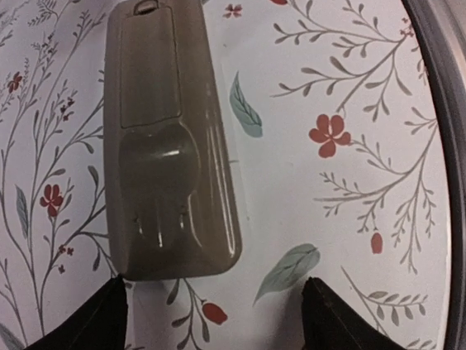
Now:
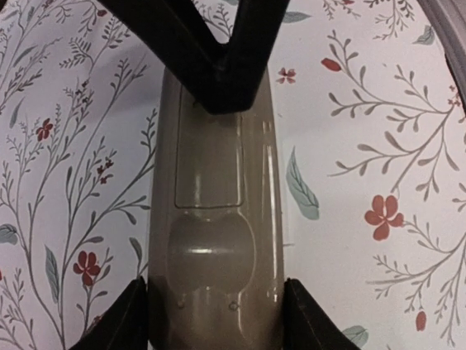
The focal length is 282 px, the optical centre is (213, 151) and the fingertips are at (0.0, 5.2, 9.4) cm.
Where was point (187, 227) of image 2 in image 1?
[134, 143]
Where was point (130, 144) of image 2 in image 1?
[89, 83]
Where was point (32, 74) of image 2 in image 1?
[4, 36]
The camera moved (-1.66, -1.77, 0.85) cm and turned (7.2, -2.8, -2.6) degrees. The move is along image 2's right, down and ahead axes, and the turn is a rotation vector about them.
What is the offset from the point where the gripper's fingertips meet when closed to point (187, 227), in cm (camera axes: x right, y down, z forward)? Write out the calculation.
Match in image 1: (134, 143)
Lens distortion: small
With the camera's turn undone = (134, 143) rotated by (-7.2, 2.8, 2.6) degrees = (148, 175)
Shift in y = 175 - 227 = -52 px
Pixels from centre = 175 - 151 = 24 px
Depth = (focal length × move down - pixels from centre × move ahead) / shift = (282 × (-1.77) - 24 × 0.85) / (-52) = (-499.14 - 20.4) / (-52) = -519.54 / (-52) = 10.0 cm
Right of the camera = (x - centre x) × depth / focal length = (187 - 213) × 10.0 / 282 = -0.9 cm
Down from the camera = (y - centre y) × depth / focal length = (227 - 151) × 10.0 / 282 = 2.7 cm
Offset = (right, down, depth) - fingertips = (-0.9, 2.7, 10.0) - (0.0, 5.2, 9.4) = (-0.9, -2.5, 0.6) cm
Between the fingers? no
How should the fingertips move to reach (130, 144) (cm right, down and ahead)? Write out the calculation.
Match in image 1: (89, 83)
Lens distortion: too large to triangulate
Depth ≈ 13.4 cm
Right of the camera ≈ -4.1 cm
Down from the camera ≈ -0.3 cm
Offset = (right, down, depth) - fingertips = (-4.1, -0.3, 13.4) - (0.0, 5.2, 9.4) = (-4.1, -5.5, 4.0) cm
Between the fingers? no
